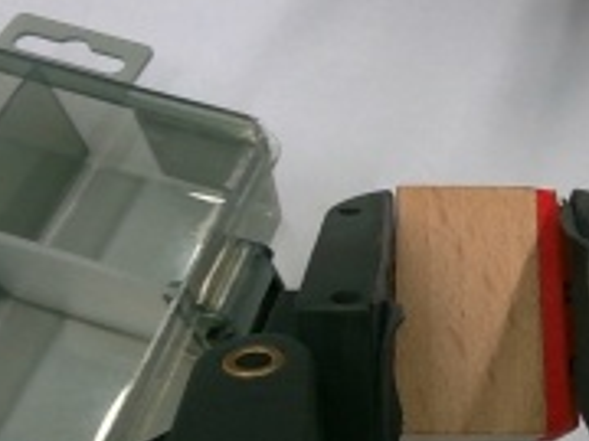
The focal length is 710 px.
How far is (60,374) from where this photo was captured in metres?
0.20

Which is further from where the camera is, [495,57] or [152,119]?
[495,57]

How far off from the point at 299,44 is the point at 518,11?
0.257 ft

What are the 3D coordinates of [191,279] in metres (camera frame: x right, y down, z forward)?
(-0.022, 0.013, 0.163)

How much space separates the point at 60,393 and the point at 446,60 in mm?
157

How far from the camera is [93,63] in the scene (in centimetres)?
25.9

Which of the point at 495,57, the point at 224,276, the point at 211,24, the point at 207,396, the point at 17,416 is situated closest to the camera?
the point at 207,396

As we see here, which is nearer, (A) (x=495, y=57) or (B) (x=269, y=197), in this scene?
(B) (x=269, y=197)

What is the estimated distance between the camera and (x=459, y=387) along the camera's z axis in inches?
3.41

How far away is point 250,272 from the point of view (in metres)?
0.17

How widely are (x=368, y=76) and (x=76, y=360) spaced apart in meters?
0.13

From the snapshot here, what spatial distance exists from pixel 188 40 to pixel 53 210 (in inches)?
2.99

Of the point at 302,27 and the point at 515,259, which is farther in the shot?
the point at 302,27

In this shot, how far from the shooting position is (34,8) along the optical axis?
10.81 inches

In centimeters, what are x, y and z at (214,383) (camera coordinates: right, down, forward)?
(-0.8, 1.6, 7.2)

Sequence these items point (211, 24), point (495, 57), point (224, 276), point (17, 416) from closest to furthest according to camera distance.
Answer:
1. point (224, 276)
2. point (17, 416)
3. point (495, 57)
4. point (211, 24)

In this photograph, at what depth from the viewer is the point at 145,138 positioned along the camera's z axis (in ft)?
0.69

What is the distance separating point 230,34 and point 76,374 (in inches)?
4.95

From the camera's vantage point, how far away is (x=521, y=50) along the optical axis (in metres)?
0.24

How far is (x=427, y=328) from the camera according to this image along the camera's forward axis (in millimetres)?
90

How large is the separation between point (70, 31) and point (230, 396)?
171mm

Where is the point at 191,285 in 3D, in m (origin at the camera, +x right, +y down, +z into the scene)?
(-0.022, 0.015, 0.163)

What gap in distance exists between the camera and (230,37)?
25.8 cm
